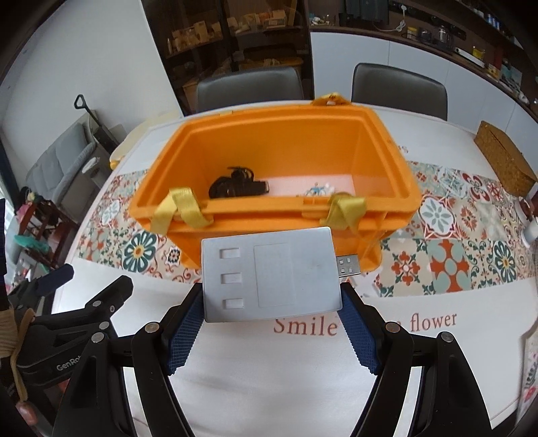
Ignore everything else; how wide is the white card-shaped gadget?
Somewhere near 1.9 in.
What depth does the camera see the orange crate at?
Roughly 13.8 in from the viewpoint.
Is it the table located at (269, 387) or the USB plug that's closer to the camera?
That's the USB plug.
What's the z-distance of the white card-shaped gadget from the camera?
Approximately 4.3 in.
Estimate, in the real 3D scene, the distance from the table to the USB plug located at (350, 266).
Estimated: 7.7 in.
